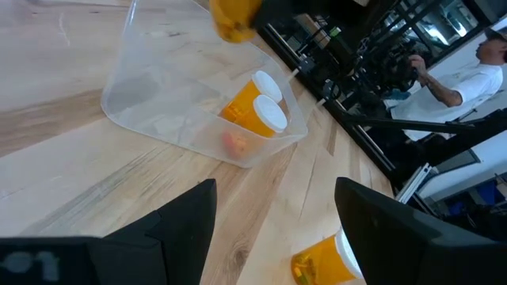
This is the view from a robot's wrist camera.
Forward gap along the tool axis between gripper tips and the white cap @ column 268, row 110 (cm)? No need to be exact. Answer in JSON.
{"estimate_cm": 17}

